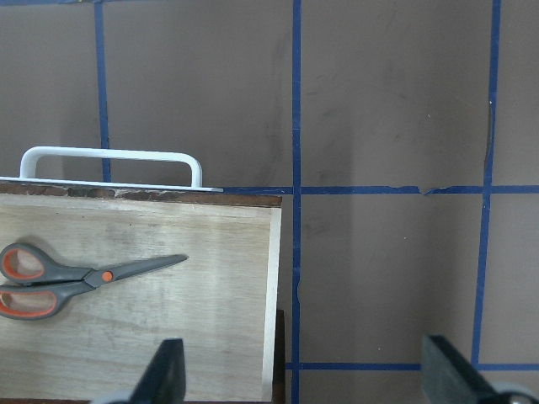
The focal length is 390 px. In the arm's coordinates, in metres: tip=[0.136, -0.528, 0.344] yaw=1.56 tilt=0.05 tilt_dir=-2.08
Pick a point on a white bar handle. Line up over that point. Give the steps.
White bar handle: pixel (29, 162)
Spot straight below the gripper: (293, 228)
Error right in the picture ≈ -0.250 m
Error up in the picture ≈ 0.086 m
Picture right, in the arm's axes = (cos(yaw), sin(yaw)) = (cos(1.56), sin(1.56)) = (0.011, 1.000)
Picture up, in the arm's axes = (-sin(yaw), cos(yaw)) = (-1.000, 0.011)
Move = error right * picture right + error up * picture up = -0.250 * (0.011, 1.000) + 0.086 * (-1.000, 0.011) = (-0.089, -0.249) m
New position = tip + move = (0.136, -0.528) + (-0.089, -0.249) = (0.047, -0.777) m
Distance to move = sqrt((-0.089)^2 + (-0.249)^2) = 0.264 m
Lined up to begin with (within 0.02 m)? 0.264 >= 0.02, so no
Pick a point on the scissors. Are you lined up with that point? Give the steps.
Scissors: pixel (47, 282)
Spot straight below the gripper: (293, 228)
Error right in the picture ≈ -0.248 m
Error up in the picture ≈ -0.034 m
Picture right, in the arm's axes = (cos(yaw), sin(yaw)) = (cos(1.56), sin(1.56)) = (0.011, 1.000)
Picture up, in the arm's axes = (-sin(yaw), cos(yaw)) = (-1.000, 0.011)
Move = error right * picture right + error up * picture up = -0.248 * (0.011, 1.000) + (-0.034) * (-1.000, 0.011) = (0.031, -0.248) m
New position = tip + move = (0.136, -0.528) + (0.031, -0.248) = (0.167, -0.776) m
Distance to move = sqrt(0.031^2 + (-0.248)^2) = 0.250 m
Lined up (within 0.02 m)? 0.250 >= 0.02, so no
